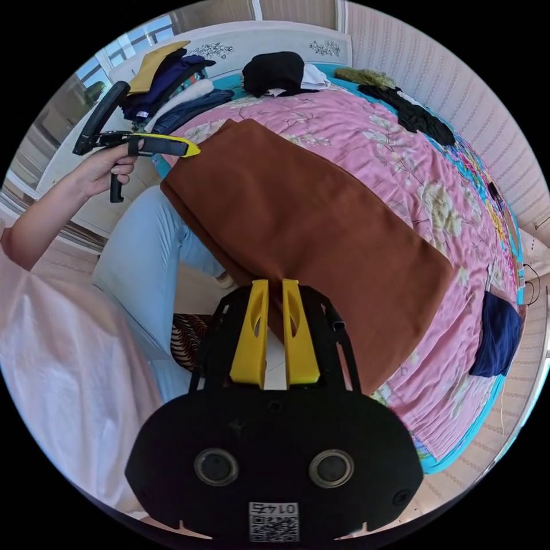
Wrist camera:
Of pixel <222, 409> and pixel <359, 175>, the one sitting further away is pixel <359, 175>.
The distance between the lens and pixel <286, 417> is 1.6 inches.
Along the camera's viewing axis, pixel <154, 313> is 9.6 inches out.
The difference in camera distance, pixel <216, 292> minus pixel <166, 224>, is 22.5 inches.
The distance from pixel <154, 313> to pixel <359, 175> is 18.9 inches.
The depth at pixel <153, 232> is 11.1 inches.
The straight-line distance between pixel <153, 232> and pixel <286, 417> is 15.2 inches.
